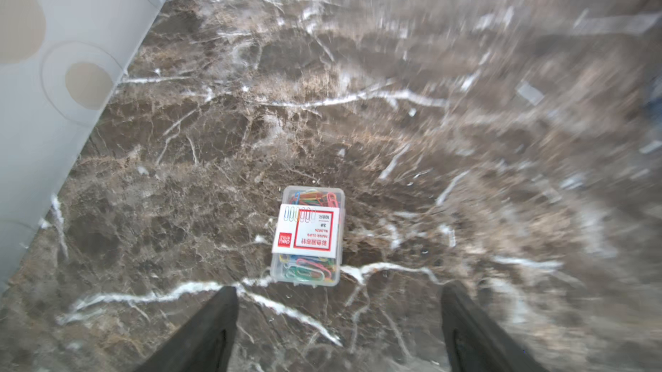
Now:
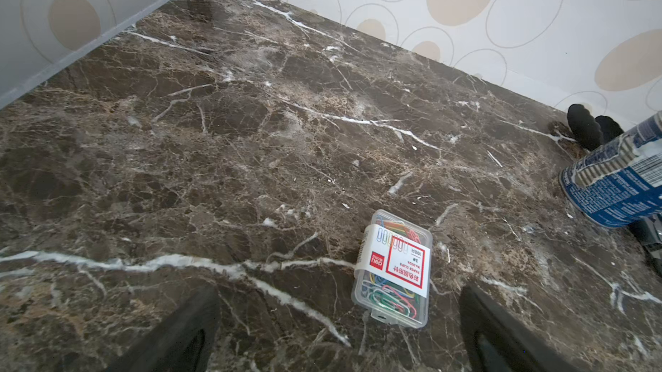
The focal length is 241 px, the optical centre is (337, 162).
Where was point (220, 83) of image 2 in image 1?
[203, 105]
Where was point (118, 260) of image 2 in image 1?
[153, 294]
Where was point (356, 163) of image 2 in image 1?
[341, 153]
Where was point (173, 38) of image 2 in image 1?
[157, 72]
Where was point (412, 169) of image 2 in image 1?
[408, 142]
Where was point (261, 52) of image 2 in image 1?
[236, 53]
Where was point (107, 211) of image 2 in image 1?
[139, 255]
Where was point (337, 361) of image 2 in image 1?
[330, 360]
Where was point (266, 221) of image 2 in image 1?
[257, 238]
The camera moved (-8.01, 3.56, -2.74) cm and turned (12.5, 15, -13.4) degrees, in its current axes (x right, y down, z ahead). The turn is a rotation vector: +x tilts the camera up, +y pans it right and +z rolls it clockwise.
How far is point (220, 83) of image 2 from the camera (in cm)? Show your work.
Same point in image 1: (203, 105)
Lens distortion: small
Without the rotation = (203, 105) rotated by (-12.5, -15, 13.4) degrees = (129, 111)
Shift in x = 129 − 220 = -91 px
Pixels from centre = 129 − 337 = -208 px
Depth = (focal length × move right − pixels from centre × move ahead) ÷ shift = (241 × (-8.01) − (-208) × (-2.74)) ÷ (-91) = (-1930.41 − 569.92) ÷ (-91) = -2500.33 ÷ (-91) = 27.5 cm
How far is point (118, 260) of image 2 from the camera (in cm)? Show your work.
Same point in image 1: (153, 294)
Lens distortion: small, but non-square pixels can throw off triangulation
Estimated depth ≈ 15.7 cm
